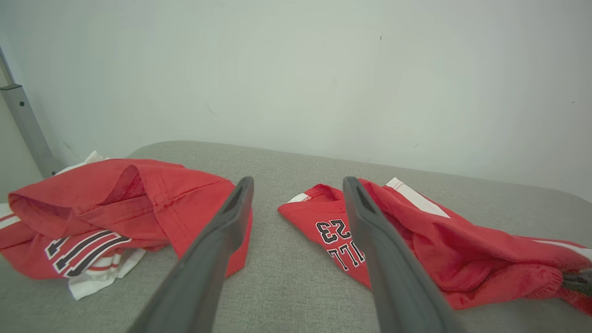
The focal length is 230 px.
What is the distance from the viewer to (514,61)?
0.508 meters

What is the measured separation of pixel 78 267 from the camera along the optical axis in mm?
173

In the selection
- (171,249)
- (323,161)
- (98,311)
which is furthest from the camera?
(323,161)

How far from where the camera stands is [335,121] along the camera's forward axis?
587 mm

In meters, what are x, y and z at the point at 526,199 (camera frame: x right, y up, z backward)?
(0.442, -0.076, -0.413)

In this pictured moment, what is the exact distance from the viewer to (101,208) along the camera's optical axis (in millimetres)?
183

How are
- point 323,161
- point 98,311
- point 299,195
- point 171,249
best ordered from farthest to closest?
point 323,161 → point 299,195 → point 171,249 → point 98,311

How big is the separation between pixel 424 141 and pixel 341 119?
236 mm

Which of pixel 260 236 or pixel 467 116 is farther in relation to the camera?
pixel 467 116

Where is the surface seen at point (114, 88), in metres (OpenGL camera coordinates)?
(-0.462, 0.183, -0.568)

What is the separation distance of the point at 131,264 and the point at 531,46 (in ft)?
2.751

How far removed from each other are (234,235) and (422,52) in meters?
0.597

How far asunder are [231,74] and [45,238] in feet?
1.503

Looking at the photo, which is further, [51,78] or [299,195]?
[51,78]

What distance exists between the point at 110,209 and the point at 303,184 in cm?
23.3

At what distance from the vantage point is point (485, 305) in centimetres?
21.4

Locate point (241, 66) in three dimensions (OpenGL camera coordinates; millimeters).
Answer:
(-126, 222, -536)

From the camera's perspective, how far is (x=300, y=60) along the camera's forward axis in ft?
1.725

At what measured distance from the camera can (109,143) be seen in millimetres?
639

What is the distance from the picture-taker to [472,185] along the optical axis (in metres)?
0.438

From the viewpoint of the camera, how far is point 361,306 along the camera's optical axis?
20.0 centimetres

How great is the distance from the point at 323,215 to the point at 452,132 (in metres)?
0.525

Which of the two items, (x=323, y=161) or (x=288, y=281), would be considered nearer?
(x=288, y=281)
